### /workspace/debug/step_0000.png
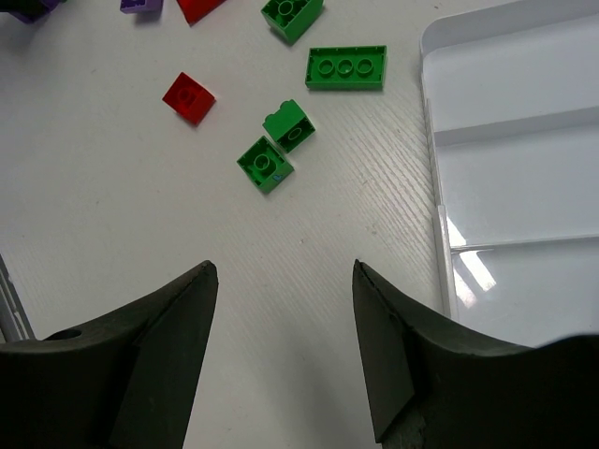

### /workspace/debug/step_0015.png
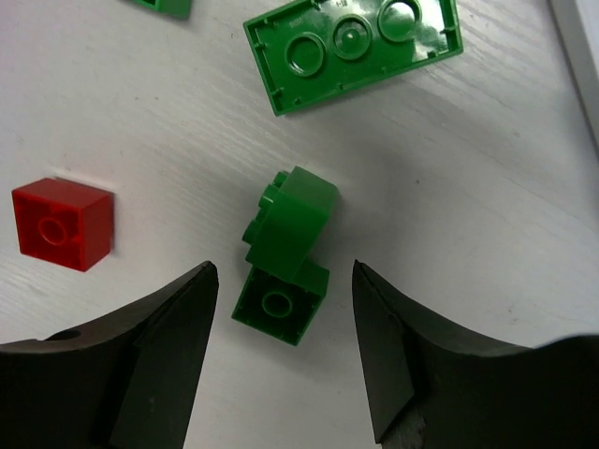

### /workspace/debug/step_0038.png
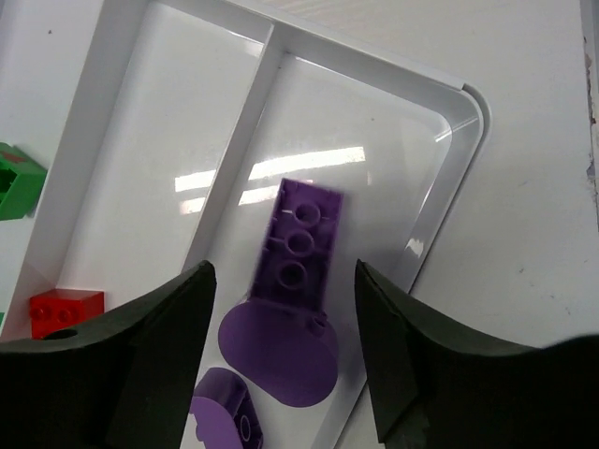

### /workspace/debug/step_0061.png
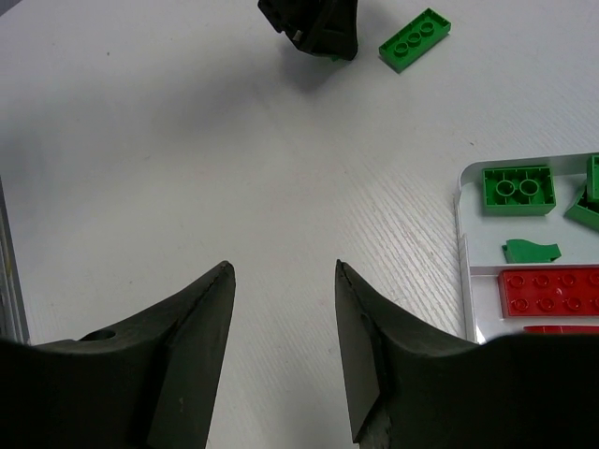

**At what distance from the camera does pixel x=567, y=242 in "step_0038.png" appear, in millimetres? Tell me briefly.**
Depth: 195 mm.

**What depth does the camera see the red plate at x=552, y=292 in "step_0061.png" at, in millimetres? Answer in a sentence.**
I'd estimate 251 mm.

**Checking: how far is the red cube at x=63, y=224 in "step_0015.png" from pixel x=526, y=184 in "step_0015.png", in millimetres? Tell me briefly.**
roughly 189 mm

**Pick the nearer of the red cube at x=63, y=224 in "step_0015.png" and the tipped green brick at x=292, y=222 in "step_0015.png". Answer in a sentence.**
The tipped green brick is the nearer one.

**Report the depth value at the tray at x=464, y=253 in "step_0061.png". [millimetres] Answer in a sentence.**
It's 270 mm away.

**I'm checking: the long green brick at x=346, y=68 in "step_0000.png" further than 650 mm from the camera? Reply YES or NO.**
NO

